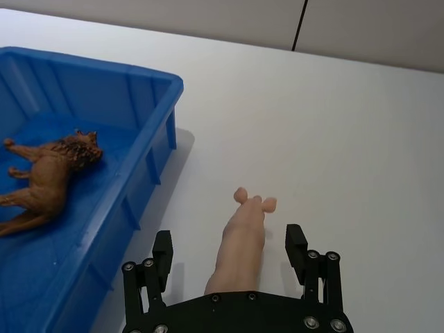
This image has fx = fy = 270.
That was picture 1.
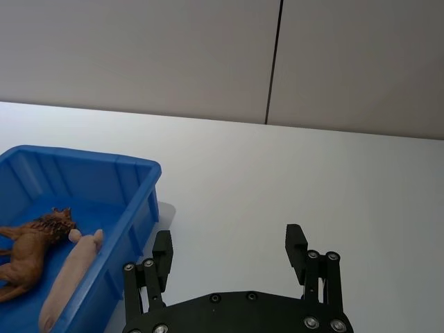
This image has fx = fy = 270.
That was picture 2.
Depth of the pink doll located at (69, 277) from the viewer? Roughly 21 centimeters.
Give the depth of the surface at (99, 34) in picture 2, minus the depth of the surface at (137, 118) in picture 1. 18 centimeters.
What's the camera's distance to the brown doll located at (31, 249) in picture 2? Roughly 26 centimeters.
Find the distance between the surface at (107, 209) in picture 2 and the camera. Roughly 33 centimeters.
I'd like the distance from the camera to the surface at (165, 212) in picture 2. Roughly 34 centimeters.
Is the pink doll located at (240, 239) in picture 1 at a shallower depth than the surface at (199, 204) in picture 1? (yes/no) Yes.
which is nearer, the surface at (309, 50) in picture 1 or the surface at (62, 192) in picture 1 The surface at (62, 192) in picture 1.
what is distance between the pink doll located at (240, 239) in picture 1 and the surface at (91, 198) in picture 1 Roughly 15 centimeters.
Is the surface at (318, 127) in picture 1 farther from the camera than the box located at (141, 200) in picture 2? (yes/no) Yes.
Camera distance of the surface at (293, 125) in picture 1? Roughly 32 centimeters.
